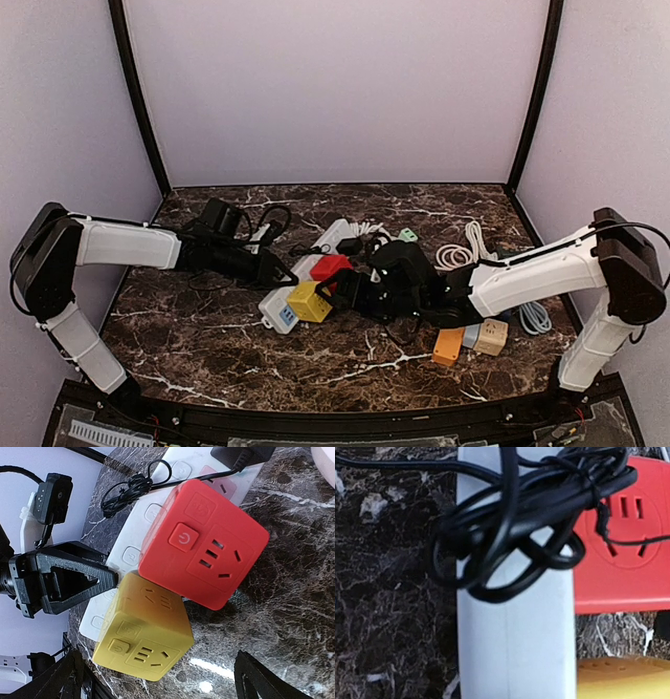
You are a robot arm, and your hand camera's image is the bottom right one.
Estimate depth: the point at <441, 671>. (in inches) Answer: roughly 6.7 in
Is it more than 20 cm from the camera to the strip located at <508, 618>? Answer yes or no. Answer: no
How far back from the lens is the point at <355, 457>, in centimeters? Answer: roughly 14.7 cm
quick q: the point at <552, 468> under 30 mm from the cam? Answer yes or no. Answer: no
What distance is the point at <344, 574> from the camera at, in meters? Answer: roughly 0.142 m
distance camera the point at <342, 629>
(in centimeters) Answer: roughly 13.9 cm
